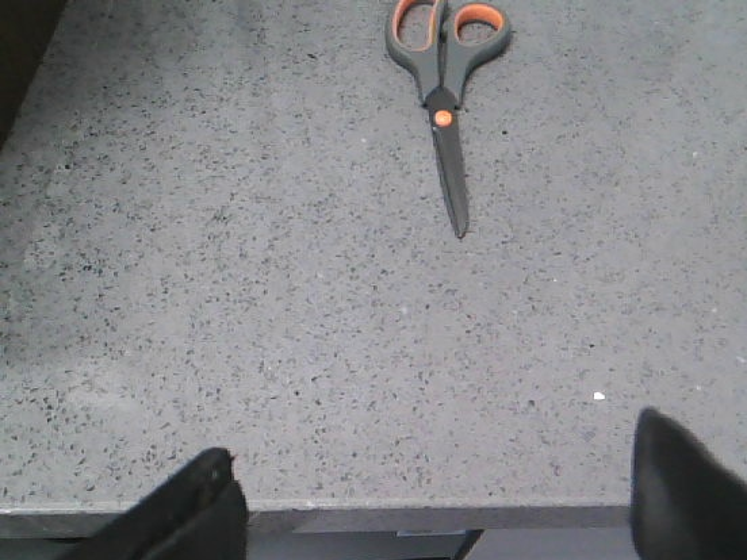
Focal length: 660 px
For the fingers to point right at the scissors, the wrist-cam view says move up.
Moving straight along its axis, the tool tip reaches the level of the scissors after thirty-three centimetres.
